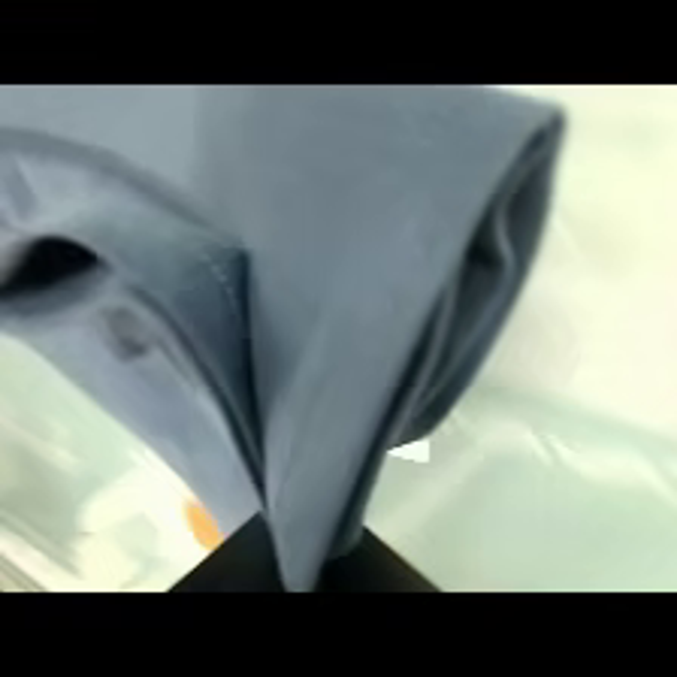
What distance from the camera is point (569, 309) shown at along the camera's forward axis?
0.654ft

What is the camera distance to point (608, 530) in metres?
0.226

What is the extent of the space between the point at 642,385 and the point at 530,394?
3.4cm

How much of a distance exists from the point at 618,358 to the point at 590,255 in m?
0.031

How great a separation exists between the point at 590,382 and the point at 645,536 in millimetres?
55

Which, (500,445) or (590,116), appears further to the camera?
(500,445)

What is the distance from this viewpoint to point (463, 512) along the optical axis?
0.861 ft

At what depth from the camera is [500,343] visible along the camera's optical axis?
22.0 centimetres

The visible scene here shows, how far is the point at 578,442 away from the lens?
8.61 inches

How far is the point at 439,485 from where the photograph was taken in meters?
0.265

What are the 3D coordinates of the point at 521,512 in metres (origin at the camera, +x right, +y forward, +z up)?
(0.080, 0.245, -0.048)

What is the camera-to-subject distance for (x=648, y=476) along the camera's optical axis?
208 millimetres

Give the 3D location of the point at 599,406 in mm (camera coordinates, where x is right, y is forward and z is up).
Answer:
(92, 208, -9)

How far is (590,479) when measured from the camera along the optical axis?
0.727 feet

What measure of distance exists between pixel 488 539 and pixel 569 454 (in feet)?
0.179

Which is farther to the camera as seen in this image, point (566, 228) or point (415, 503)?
point (415, 503)

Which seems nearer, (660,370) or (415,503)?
(660,370)

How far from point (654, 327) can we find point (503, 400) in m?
0.056

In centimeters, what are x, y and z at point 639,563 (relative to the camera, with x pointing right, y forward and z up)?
(11.1, 22.4, -6.0)

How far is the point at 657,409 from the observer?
19.7cm

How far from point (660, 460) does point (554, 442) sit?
0.031 metres
